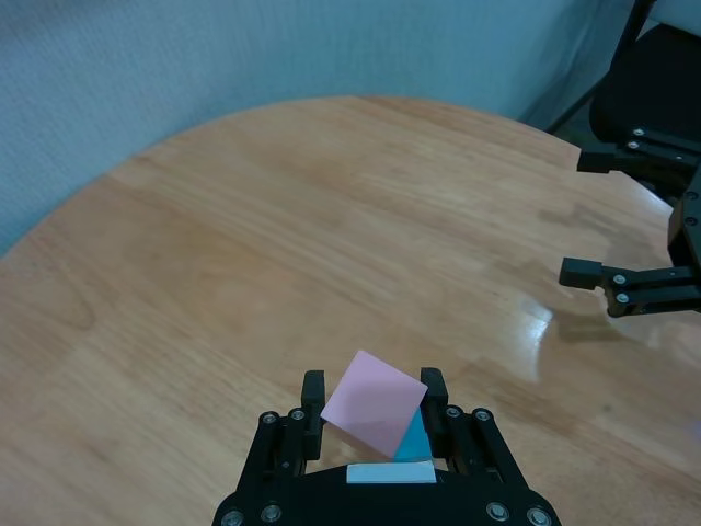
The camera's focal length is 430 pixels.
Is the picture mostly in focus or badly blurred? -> Mostly in focus, slightly soft
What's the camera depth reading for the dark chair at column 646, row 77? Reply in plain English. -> It's about 35.2 inches away.
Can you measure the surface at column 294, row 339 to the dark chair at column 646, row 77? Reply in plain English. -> The distance is about 39.6 inches.
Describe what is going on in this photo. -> A black gripper at the bottom of the view has a small block with pink and blue faces between its fingers, above a wooden table with a rounded edge. Another black gripper reaches in from the right. Behind the table are a pale blue backdrop and part of a dark chair.
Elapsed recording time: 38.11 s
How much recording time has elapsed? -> The elapsed recording time is 38.11 s.
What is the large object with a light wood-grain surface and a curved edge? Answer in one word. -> Table
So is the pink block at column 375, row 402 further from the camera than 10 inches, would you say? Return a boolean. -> false
